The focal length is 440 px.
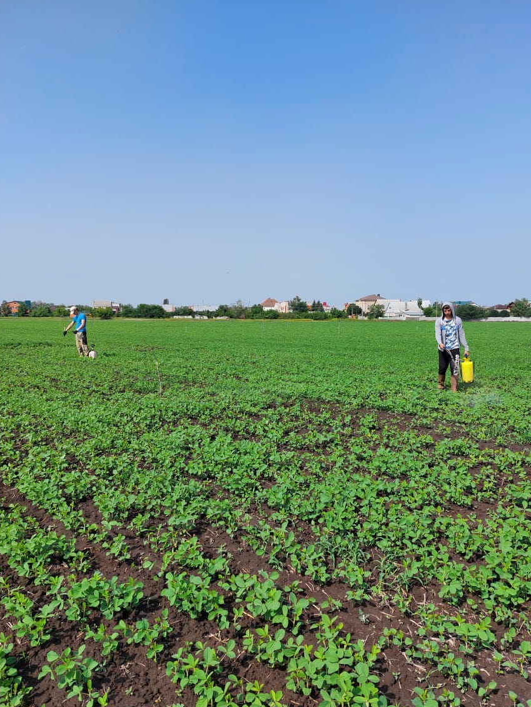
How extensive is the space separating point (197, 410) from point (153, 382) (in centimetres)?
361

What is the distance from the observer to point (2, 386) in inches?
465

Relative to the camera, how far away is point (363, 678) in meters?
2.56

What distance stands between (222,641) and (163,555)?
928 millimetres

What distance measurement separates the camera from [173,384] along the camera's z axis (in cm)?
1224

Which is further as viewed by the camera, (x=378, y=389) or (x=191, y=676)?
(x=378, y=389)

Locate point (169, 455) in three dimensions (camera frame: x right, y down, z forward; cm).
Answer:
(-131, 140, 603)

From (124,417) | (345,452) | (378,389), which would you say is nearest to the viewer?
(345,452)

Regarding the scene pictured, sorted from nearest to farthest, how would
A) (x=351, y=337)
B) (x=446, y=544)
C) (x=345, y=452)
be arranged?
(x=446, y=544)
(x=345, y=452)
(x=351, y=337)

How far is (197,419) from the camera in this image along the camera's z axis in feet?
27.6

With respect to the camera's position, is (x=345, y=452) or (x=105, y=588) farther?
(x=345, y=452)

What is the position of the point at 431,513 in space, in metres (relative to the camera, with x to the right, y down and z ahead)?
(1.72, 1.66, 4.56)

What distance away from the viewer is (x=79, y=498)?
16.5 feet

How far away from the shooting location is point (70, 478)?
5.22 metres

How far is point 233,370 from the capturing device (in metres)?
15.2

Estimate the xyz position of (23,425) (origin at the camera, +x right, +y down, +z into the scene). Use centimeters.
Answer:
(-434, 130, 793)

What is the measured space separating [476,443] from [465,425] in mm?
1293

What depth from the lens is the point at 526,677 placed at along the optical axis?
269 cm

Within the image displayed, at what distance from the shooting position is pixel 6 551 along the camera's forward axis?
3.81m

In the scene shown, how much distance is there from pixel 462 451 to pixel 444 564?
3.11 m

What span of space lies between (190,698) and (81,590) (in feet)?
3.70

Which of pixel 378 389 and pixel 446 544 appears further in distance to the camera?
pixel 378 389

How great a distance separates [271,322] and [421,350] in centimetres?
5128
